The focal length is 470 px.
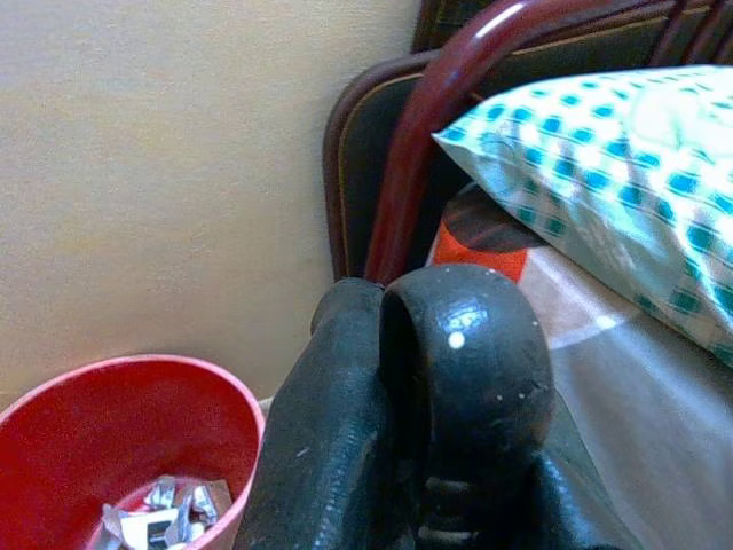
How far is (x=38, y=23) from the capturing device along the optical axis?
349 millimetres

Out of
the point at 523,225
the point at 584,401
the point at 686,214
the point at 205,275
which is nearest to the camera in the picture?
the point at 686,214

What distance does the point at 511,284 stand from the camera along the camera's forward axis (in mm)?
67

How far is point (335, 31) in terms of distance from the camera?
1.484 feet

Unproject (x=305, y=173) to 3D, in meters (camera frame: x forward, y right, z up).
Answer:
(0.527, -0.075, 0.108)

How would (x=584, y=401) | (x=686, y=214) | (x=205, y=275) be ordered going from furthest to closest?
1. (x=205, y=275)
2. (x=584, y=401)
3. (x=686, y=214)

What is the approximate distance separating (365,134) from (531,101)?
17.1 cm

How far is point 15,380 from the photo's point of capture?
513mm

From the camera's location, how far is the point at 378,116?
1.567ft

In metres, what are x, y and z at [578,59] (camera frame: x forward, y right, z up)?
(0.483, 0.218, 0.219)

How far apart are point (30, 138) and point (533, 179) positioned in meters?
0.42

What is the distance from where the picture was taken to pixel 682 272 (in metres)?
0.29

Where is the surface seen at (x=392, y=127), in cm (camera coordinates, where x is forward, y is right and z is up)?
(49.2, 2.2, 14.9)

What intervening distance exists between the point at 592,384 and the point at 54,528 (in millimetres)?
615

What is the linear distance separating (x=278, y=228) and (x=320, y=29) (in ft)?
0.73

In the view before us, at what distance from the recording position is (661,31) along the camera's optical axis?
0.52 meters

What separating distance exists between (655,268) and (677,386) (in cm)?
8.1

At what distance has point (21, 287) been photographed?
0.46m

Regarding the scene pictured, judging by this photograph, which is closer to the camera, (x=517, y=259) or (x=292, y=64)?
(x=517, y=259)

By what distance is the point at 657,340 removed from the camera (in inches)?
12.76

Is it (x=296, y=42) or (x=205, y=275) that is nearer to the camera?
(x=296, y=42)

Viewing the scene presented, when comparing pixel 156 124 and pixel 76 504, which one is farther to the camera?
pixel 76 504

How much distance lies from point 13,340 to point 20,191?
177mm
